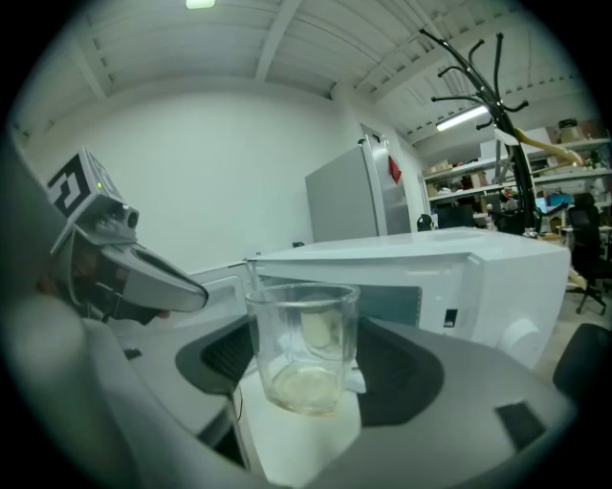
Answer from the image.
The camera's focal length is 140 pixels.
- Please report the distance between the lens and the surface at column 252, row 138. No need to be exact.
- ~95 cm
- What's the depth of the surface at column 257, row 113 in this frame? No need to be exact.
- ~97 cm
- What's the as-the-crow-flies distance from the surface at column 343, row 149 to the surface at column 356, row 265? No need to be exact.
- ~163 cm
